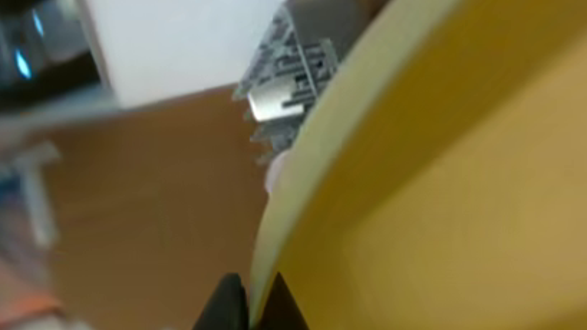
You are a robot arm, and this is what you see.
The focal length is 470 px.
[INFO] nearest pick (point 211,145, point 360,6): Point 360,6
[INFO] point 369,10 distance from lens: 24 inches
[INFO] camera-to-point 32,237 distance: 41 inches
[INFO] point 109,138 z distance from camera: 45 inches
